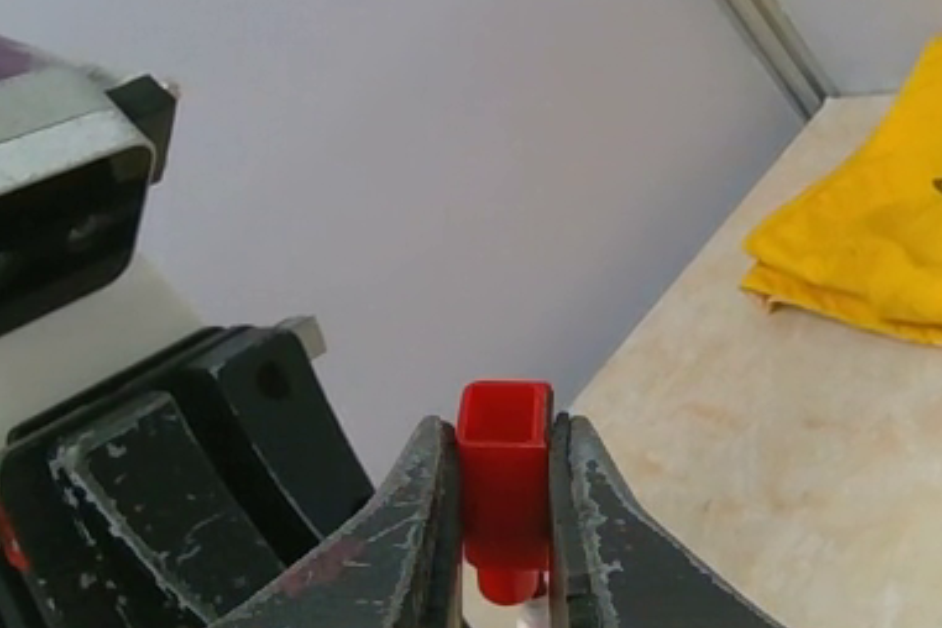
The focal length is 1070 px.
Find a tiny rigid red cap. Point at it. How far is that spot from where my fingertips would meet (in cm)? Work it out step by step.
Where the fingertips would meet: pixel (515, 439), depth ≈ 14.9 cm
Tiny rigid red cap: pixel (503, 414), depth ≈ 13.7 cm
Ahead = object depth − fingertip depth = 13.7 − 14.9 = -1.2 cm
Right of the fingertips ≈ -0.1 cm
Down from the fingertips ≈ -0.5 cm
Distance = √(ahead² + right² + down²) = √((-1.2)² + (-0.1)² + (-0.5)²) = 1.3 cm
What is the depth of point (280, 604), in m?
0.08
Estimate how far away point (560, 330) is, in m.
0.89
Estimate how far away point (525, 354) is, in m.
0.88
